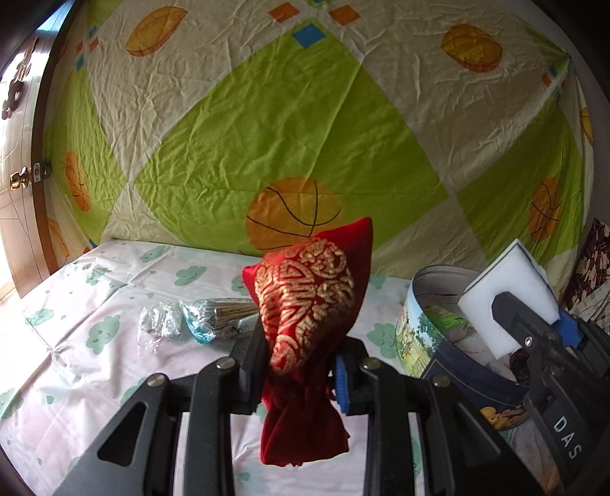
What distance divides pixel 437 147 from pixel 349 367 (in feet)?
1.124

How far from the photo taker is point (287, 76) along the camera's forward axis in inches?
9.80

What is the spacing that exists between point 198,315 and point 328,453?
19.0cm

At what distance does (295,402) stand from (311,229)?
0.996 feet

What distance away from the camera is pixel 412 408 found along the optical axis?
6.4 centimetres

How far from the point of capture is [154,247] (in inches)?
16.33

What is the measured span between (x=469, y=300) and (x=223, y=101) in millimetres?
370

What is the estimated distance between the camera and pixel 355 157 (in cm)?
29.3

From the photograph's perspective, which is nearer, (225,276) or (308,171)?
(308,171)

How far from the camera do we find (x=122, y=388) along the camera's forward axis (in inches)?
5.83

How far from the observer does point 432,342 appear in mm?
181

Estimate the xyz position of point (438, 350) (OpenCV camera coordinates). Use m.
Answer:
(0.127, 0.082, 0.173)

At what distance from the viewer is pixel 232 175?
1.055 feet

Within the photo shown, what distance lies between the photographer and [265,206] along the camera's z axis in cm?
34.3

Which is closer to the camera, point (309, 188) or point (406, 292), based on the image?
point (309, 188)

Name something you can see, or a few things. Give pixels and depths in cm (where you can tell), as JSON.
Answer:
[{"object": "cloud-print tablecloth", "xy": [76, 343]}, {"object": "crinkled clear wrapper", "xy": [160, 324]}, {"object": "tin", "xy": [419, 335], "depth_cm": 20.2}, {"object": "wooden door", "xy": [19, 171]}]

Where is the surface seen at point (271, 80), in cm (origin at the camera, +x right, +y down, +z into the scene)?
(-3.8, -25.2, 25.2)

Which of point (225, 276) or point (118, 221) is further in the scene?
point (118, 221)
